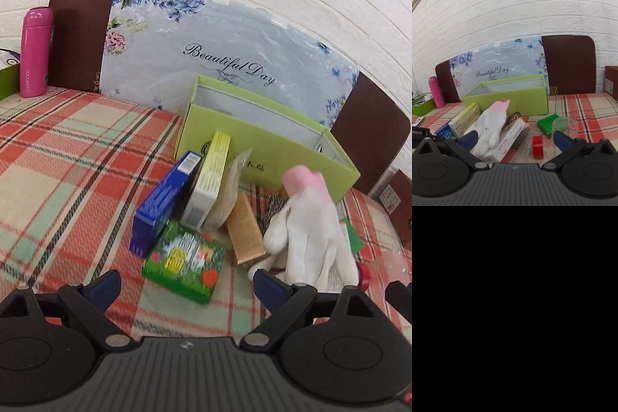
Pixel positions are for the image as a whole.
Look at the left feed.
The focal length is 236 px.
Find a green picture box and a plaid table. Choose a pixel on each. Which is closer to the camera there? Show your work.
Green picture box: pixel (185, 261), depth ≈ 20.0 cm
Plaid table: pixel (41, 164), depth ≈ 24.6 cm
Comparison: 20.0 < 24.6
Closer: green picture box
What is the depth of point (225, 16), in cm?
29.6
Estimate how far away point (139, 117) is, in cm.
38.0
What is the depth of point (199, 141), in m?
0.293
